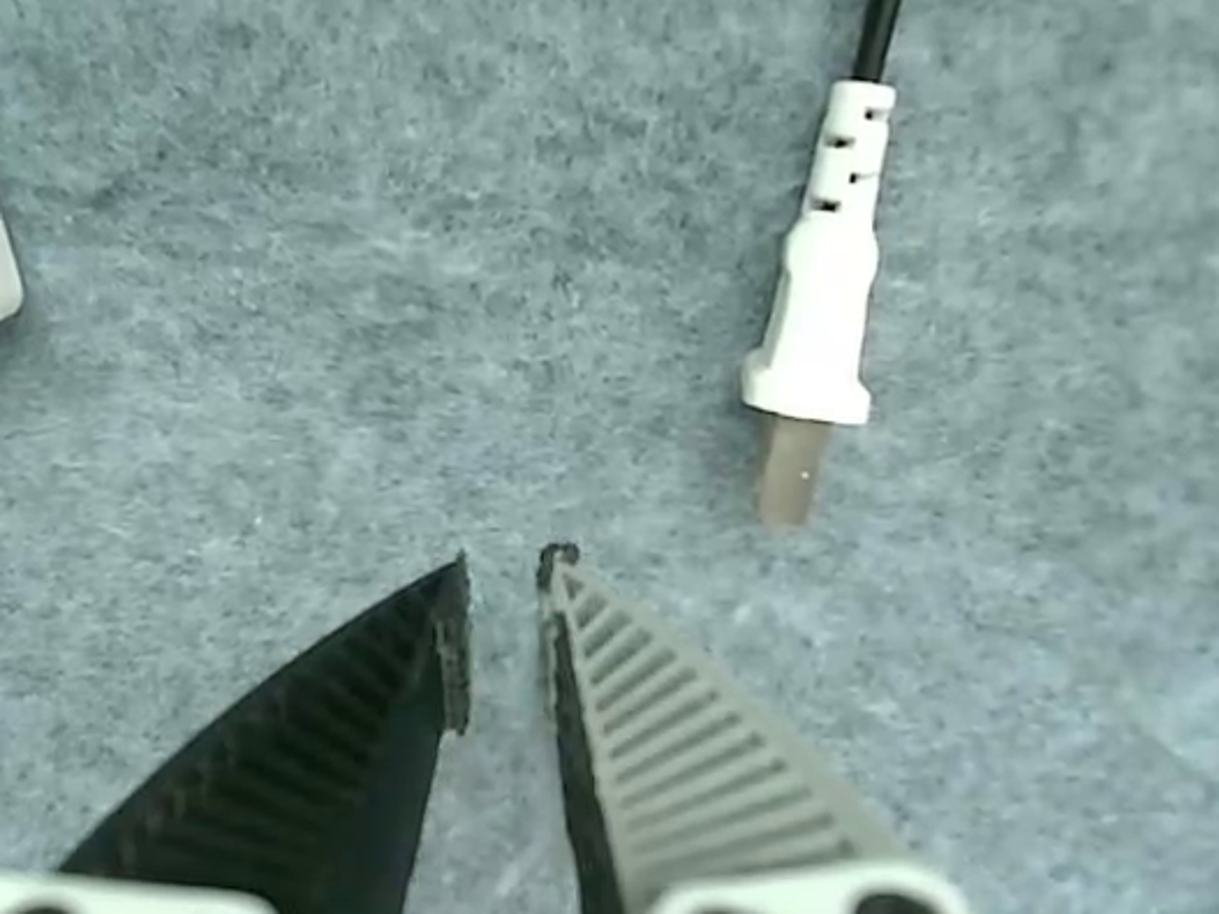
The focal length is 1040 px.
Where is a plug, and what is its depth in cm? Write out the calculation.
Position in the image: (803, 373)
Endpoints: (796, 522), (828, 102)
Apparent span = √((828 − 796)² + (522 − 102)²) = 421 px
True span ≈ 5.0 cm
Distance = focal length × true span / apparent span = 1040 × 5.0 / 421 = 12.4 cm
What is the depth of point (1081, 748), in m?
0.162
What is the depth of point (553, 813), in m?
0.173
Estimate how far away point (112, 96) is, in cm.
13.2
